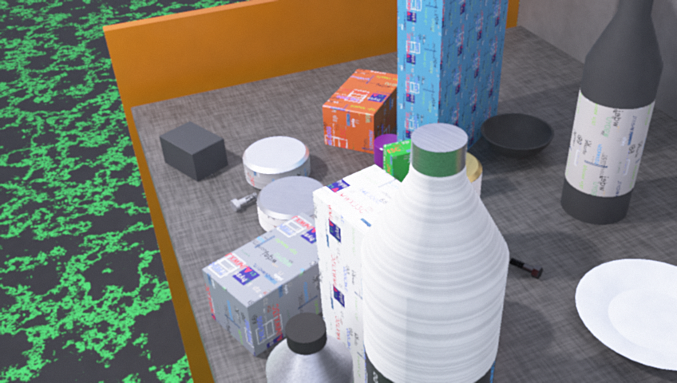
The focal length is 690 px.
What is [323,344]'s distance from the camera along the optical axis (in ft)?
1.65

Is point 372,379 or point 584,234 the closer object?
point 372,379

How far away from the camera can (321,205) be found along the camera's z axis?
534mm

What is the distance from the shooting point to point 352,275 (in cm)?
53.5

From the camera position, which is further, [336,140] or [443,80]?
[336,140]

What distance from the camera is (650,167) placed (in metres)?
0.88

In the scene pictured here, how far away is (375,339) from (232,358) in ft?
0.88

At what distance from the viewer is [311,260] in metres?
0.67

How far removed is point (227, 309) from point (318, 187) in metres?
0.22

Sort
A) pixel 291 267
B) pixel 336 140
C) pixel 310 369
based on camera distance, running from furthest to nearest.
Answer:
1. pixel 336 140
2. pixel 291 267
3. pixel 310 369

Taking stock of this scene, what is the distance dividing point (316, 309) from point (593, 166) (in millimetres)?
339

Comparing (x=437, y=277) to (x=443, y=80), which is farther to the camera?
(x=443, y=80)

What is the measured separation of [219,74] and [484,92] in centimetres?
45.8

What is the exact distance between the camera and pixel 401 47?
80.1 cm

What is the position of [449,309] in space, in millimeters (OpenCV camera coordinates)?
(61, 66, 386)

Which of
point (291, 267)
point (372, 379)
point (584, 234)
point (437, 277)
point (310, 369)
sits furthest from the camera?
point (584, 234)

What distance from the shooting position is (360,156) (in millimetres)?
936

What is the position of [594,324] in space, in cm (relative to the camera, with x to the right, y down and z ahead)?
(24.1, 12.5, 65.4)

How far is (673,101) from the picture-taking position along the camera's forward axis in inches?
38.38

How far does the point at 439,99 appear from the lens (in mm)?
809

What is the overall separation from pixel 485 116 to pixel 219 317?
47.4 centimetres

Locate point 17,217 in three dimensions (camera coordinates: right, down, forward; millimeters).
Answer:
(-961, 78, 2080)

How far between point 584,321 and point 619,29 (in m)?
0.29
